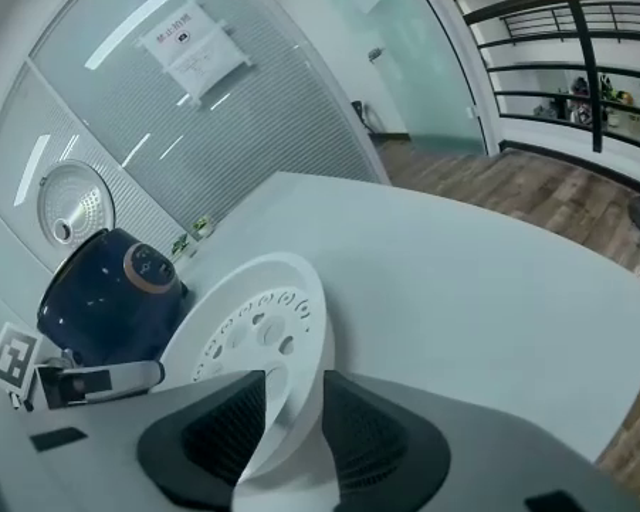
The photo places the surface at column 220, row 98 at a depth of 83 centimetres.
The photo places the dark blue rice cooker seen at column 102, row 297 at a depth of 23 centimetres.
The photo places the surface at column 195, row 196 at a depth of 102 centimetres.
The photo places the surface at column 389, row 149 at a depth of 237 centimetres.
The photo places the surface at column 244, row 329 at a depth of 20 centimetres.
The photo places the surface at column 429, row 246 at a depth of 18 centimetres.
